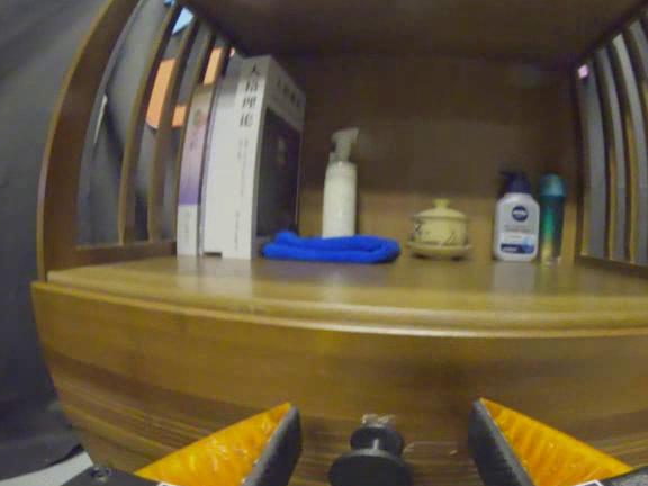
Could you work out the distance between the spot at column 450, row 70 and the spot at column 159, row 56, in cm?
41.0 cm.
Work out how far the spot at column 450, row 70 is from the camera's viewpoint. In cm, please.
47.1 cm.
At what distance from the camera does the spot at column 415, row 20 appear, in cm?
38.7 cm.
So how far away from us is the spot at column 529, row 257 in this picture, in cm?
42.2 cm.
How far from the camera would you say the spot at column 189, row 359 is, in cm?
17.8 cm.
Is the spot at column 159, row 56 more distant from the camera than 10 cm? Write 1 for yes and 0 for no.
1
